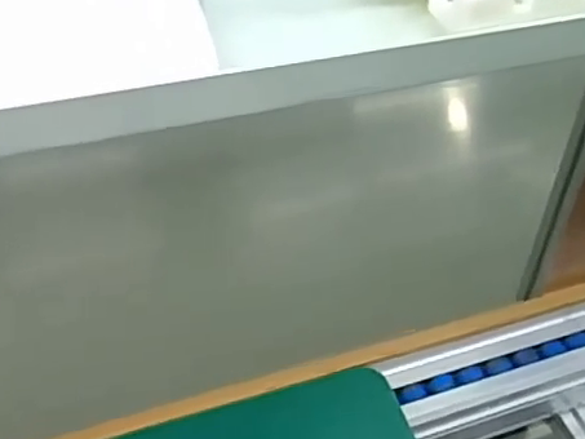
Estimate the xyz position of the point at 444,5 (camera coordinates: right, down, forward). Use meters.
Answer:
(0.075, -0.104, 0.364)

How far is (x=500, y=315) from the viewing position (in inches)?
37.04

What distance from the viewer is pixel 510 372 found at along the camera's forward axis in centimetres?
91.9

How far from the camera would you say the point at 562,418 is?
996mm

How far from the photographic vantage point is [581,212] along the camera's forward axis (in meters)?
0.860

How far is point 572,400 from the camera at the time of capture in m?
1.020

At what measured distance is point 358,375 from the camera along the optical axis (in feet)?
2.842

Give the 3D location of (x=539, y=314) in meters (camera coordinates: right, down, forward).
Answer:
(0.315, 0.119, 0.956)

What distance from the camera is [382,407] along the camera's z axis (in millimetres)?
837

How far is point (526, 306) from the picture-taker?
93.9 centimetres

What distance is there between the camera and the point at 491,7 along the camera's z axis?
1.151 ft
